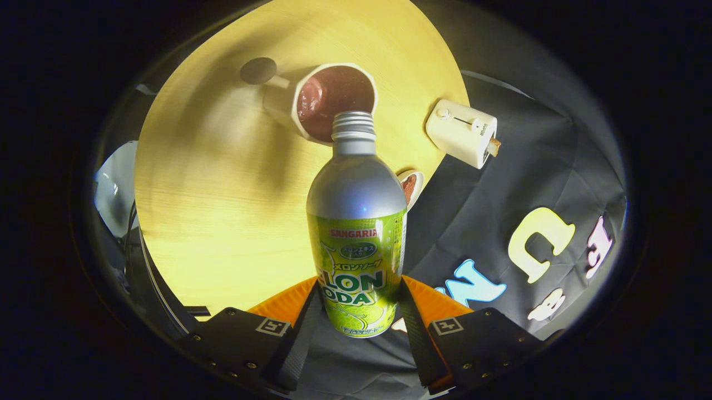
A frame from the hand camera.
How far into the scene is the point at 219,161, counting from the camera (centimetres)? 18.8 centimetres
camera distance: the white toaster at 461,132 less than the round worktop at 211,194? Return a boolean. false
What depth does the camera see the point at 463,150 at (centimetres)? 40.2 centimetres
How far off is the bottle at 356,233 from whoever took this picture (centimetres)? 9.2 centimetres
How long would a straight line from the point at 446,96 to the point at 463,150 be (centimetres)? 22.4 centimetres
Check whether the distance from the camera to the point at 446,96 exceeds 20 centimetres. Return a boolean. true
